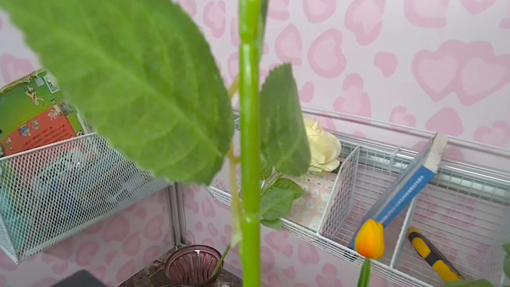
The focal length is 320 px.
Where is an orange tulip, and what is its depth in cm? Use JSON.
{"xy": [369, 239], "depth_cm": 39.0}
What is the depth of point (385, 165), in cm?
52.2
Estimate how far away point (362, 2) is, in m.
0.49
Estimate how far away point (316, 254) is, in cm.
71.0
